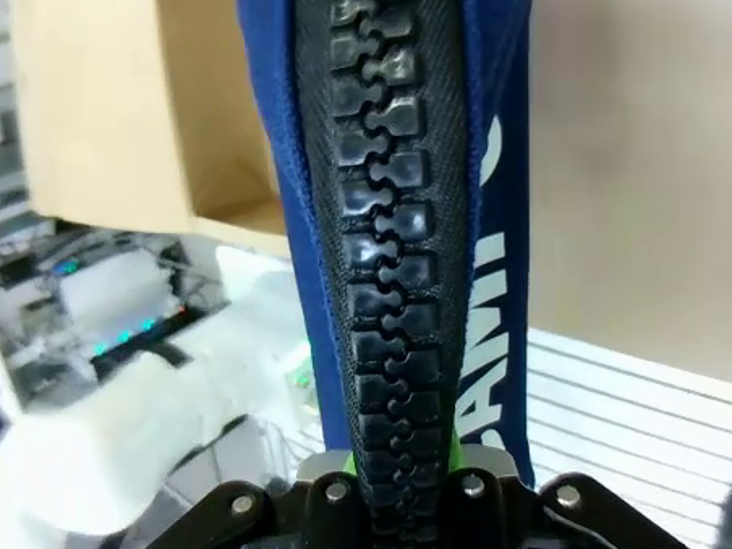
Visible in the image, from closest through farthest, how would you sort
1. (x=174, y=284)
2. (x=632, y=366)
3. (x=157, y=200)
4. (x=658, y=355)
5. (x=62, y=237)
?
(x=658, y=355) < (x=157, y=200) < (x=632, y=366) < (x=62, y=237) < (x=174, y=284)

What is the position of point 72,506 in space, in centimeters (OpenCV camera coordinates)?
(-24.8, 19.5, 42.9)

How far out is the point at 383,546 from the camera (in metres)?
0.104

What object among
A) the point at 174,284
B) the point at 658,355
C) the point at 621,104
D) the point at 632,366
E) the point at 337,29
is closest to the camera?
the point at 337,29

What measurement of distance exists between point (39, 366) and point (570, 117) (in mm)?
2165

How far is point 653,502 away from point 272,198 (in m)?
0.475

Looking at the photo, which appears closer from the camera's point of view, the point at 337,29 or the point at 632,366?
the point at 337,29

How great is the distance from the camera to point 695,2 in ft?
0.790

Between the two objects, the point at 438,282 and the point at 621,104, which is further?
the point at 621,104

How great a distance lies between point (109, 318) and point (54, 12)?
6.155 feet

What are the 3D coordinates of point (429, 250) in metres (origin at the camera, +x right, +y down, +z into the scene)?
(0.009, -0.003, 0.081)

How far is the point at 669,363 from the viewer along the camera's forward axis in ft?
1.069

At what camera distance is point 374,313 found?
0.279 feet

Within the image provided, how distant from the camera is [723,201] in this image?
27.2 centimetres

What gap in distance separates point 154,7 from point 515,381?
1.084ft

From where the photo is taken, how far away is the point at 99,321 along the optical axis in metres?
2.060

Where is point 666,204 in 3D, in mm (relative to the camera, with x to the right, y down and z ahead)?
(164, -38, 293)

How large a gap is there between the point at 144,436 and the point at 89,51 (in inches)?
13.07

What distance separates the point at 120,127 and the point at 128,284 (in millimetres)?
1890

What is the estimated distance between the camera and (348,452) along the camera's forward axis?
0.125 m

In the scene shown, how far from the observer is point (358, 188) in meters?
0.079

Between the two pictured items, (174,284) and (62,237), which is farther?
(174,284)

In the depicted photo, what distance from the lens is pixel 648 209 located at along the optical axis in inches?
11.83
